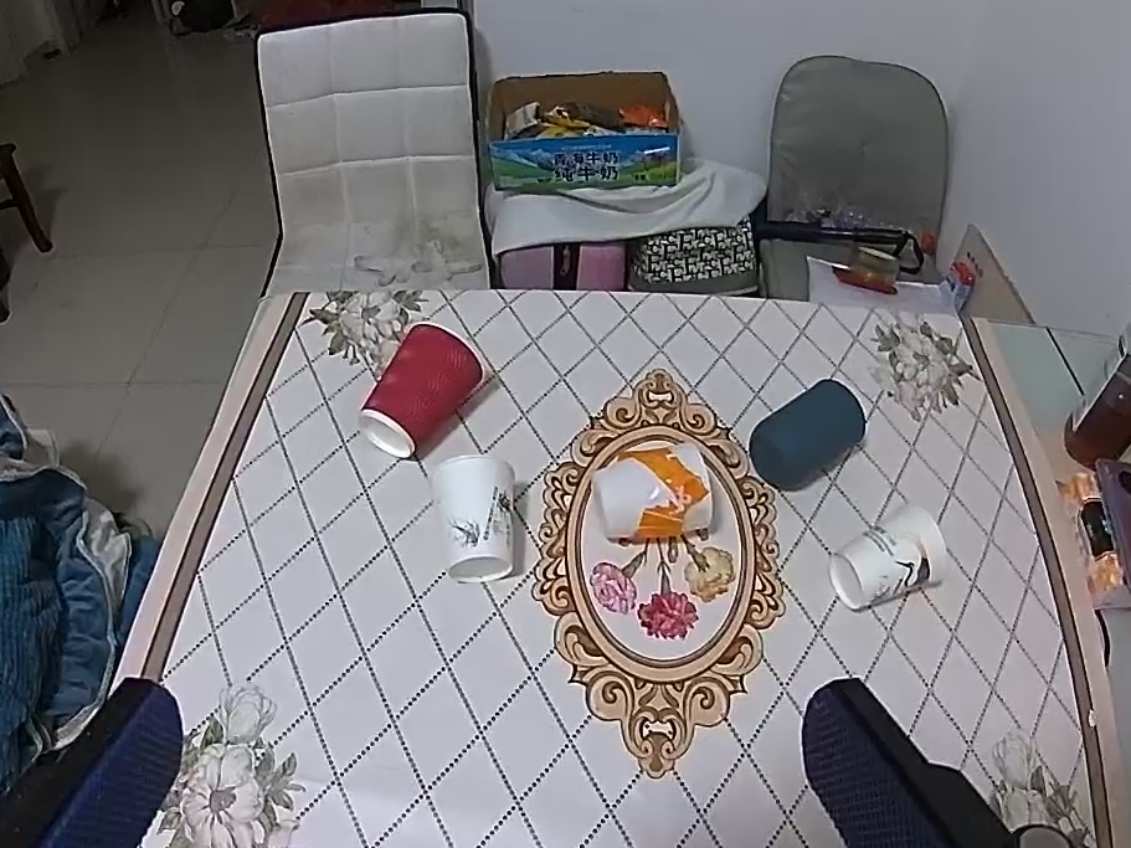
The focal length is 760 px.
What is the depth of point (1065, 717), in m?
0.496
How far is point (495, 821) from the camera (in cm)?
49.7
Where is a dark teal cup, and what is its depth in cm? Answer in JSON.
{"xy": [808, 433], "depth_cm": 63.5}
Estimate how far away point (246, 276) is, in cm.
206.5
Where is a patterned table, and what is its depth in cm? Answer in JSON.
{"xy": [483, 760], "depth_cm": 52.6}
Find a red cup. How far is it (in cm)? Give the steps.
Pixel: (423, 390)
Opposite edges: (385, 367), (455, 420)
Span in the image = sqrt((455 - 385)^2 + (420 - 367)^2) = 88 px
True span: about 8.1 cm
Distance = focal length * true span / span in the image = 760 * 8.1 / 88 = 70.0 cm
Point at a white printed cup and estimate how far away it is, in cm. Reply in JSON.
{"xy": [889, 558], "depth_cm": 54.9}
